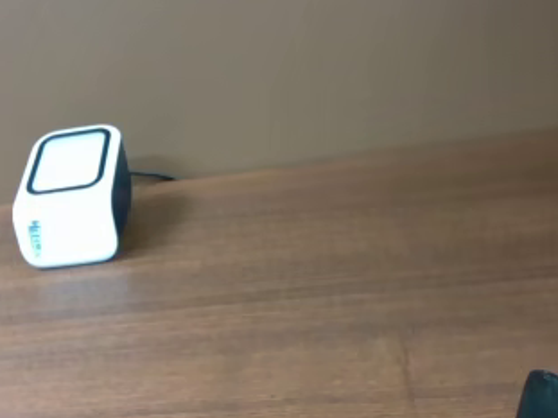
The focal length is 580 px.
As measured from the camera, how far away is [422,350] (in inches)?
14.46

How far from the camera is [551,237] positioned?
1.498ft

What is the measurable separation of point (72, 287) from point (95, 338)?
0.08 metres

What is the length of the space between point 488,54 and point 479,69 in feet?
0.05

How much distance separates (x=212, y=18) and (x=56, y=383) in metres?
0.36

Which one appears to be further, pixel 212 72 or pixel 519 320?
pixel 212 72

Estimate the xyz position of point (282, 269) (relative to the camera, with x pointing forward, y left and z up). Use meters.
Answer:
(0.463, -0.002, -0.048)

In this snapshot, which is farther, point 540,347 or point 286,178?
point 286,178

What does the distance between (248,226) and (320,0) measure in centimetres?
22.8

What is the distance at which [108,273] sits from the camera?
49.0 cm

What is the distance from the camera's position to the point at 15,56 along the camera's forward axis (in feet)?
1.87

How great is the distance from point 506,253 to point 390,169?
177 mm

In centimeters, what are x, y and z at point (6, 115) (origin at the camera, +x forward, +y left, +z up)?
(59.9, 29.2, 10.0)

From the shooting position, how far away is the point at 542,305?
1.279ft

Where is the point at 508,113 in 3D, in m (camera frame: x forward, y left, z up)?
(0.624, -0.239, 0.100)

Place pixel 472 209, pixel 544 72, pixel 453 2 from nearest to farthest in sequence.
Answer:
1. pixel 472 209
2. pixel 453 2
3. pixel 544 72

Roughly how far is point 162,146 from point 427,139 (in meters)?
0.29

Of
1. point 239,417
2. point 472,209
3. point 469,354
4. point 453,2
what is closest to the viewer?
point 239,417

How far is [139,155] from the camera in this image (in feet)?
2.06

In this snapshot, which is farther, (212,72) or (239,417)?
(212,72)

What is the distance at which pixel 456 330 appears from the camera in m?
0.38

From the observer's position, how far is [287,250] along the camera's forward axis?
48.7 centimetres

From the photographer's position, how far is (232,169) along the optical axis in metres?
0.64
